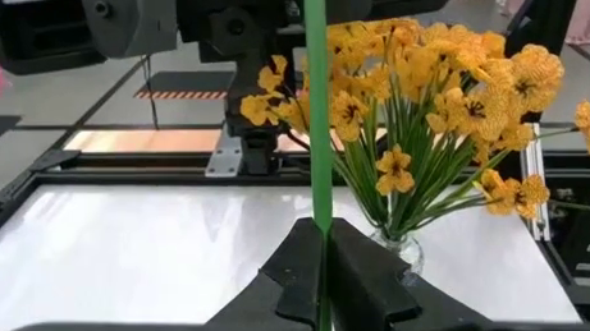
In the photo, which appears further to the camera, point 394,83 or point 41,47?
point 394,83

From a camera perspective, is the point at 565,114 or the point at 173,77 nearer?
the point at 565,114

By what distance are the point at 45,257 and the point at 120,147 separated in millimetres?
270

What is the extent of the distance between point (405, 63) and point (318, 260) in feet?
0.802

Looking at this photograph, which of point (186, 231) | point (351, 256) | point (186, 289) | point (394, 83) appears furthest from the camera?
point (186, 231)

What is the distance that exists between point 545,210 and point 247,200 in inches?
15.80

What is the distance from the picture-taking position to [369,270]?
76 mm

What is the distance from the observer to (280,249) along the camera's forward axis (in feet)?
0.279

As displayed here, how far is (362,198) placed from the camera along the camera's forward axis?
366mm

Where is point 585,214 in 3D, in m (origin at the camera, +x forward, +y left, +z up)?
(0.629, -0.435, -0.073)

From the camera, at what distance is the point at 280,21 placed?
0.185 meters

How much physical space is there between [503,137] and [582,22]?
13.241 feet

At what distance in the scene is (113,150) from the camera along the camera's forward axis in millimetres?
747

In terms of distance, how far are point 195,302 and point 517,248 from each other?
0.394m

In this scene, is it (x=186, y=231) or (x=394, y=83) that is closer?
(x=394, y=83)

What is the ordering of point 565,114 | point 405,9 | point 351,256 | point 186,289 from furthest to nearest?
point 565,114
point 186,289
point 405,9
point 351,256

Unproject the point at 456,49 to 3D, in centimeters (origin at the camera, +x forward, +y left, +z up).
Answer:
(27.3, -10.4, 7.5)

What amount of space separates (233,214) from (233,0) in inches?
17.30

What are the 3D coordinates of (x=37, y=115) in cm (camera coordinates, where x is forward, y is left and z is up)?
(286.5, 182.1, 35.3)

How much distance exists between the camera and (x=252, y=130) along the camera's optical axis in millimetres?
599

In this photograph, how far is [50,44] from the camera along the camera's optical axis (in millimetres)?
169

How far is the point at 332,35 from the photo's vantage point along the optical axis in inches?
12.46

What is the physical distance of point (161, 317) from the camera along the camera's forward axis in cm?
44.8
